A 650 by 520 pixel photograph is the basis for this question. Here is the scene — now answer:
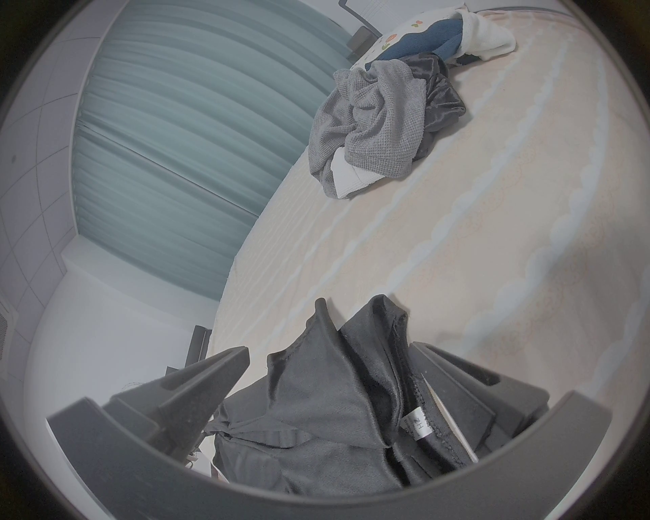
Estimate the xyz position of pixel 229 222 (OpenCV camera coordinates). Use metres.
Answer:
(-0.950, -0.375, 1.598)

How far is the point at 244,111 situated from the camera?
99.6 cm

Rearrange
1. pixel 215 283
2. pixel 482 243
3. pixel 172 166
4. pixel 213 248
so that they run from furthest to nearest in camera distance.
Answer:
pixel 215 283
pixel 213 248
pixel 172 166
pixel 482 243

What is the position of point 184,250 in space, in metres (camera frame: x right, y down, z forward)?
(-1.625, -0.115, 1.697)

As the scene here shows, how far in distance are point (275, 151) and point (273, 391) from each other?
1524 millimetres

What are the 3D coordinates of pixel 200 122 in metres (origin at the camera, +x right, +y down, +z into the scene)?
(-0.975, -1.080, 0.963)

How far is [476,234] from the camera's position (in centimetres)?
10.4

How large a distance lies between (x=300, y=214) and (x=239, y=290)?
473mm

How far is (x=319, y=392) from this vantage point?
14.1 cm

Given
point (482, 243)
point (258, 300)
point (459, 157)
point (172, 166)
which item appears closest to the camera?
point (482, 243)

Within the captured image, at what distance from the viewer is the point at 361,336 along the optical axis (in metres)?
0.135

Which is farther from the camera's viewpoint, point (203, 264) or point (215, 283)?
point (215, 283)

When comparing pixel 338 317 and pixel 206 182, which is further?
pixel 206 182

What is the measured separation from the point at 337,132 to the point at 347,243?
18.0 centimetres

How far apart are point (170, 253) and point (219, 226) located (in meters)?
0.807

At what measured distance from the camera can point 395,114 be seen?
0.499 feet

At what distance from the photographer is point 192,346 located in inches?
69.69

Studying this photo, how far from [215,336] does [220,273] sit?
54.80 inches

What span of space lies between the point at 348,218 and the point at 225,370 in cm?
23.3

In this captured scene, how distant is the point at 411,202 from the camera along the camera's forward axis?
0.169m

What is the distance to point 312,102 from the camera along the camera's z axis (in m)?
1.034

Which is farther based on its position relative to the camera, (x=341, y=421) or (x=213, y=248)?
(x=213, y=248)

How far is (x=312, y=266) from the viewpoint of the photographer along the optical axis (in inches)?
11.02
